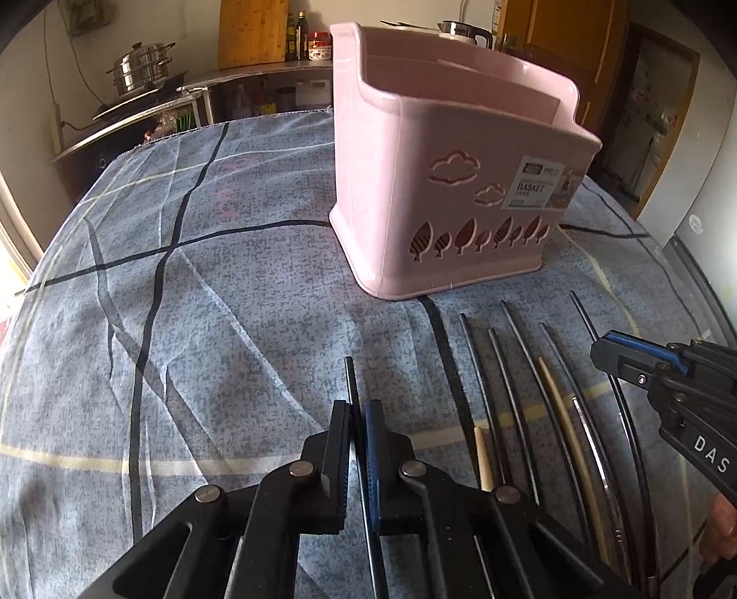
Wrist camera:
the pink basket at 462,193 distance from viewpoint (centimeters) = 13.1
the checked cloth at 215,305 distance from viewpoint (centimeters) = 15.5
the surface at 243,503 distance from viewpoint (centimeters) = 6.0
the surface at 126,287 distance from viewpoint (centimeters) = 16.0
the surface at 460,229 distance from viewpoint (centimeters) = 15.3
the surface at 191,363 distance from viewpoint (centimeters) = 13.1
